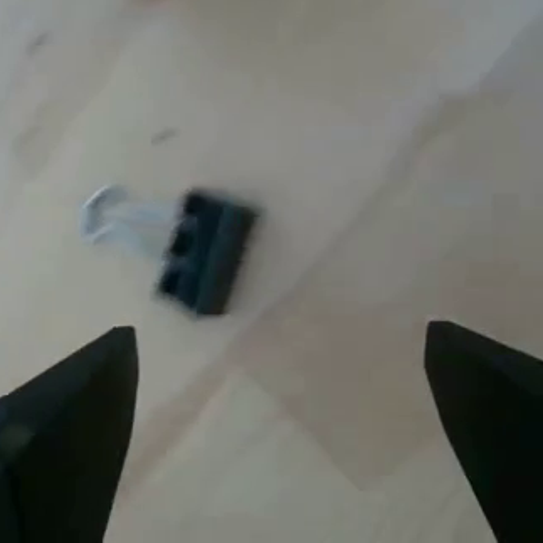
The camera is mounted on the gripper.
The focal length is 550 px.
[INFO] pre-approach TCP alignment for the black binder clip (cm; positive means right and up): (-2.0, 0.8)
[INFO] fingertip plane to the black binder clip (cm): 4.1
